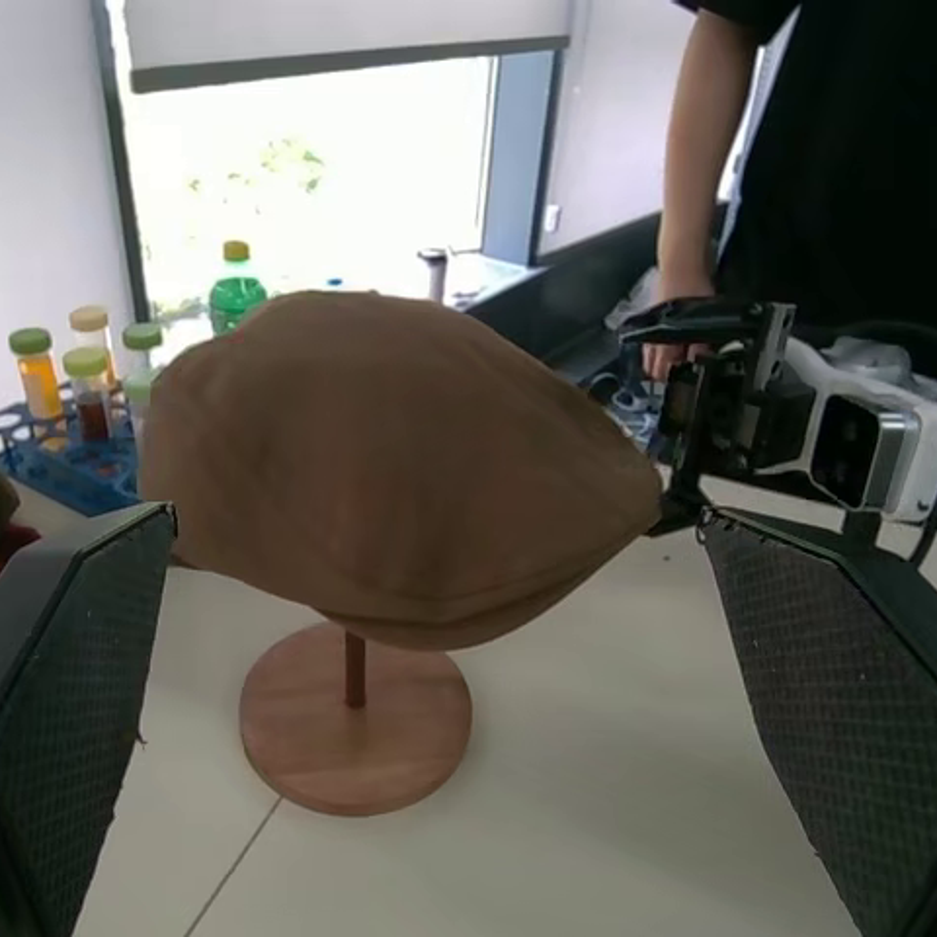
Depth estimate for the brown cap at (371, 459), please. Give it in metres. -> 0.297 metres
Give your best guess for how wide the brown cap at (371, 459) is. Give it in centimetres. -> 14.0 centimetres
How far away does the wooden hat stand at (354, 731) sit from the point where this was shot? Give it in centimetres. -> 44.1 centimetres
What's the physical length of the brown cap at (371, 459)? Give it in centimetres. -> 19.9 centimetres
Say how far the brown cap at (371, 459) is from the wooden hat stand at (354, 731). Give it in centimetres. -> 21.0 centimetres
